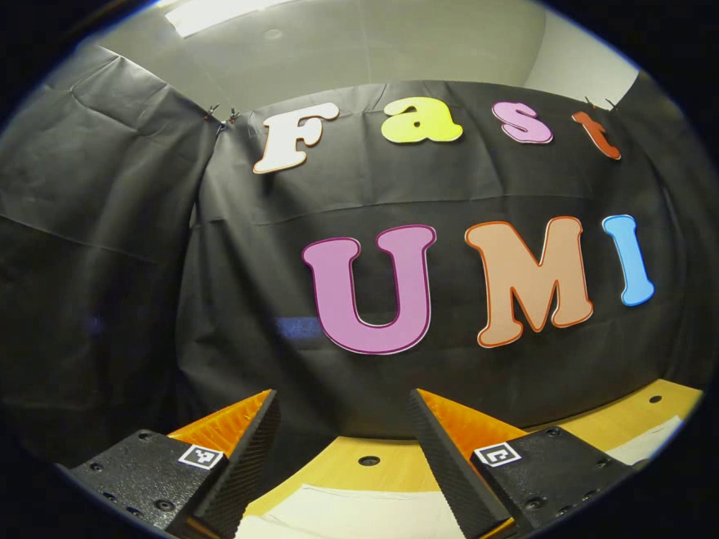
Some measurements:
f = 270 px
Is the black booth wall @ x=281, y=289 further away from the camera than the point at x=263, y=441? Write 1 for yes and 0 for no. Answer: 1
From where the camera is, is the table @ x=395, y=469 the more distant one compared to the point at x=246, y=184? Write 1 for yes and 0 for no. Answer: 0
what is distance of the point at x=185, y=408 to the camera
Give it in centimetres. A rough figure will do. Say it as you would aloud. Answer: Fifty-four centimetres
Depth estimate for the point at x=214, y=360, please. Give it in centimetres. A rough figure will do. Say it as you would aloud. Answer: Fifty-eight centimetres
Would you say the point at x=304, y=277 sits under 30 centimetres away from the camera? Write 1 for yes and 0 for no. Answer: 0
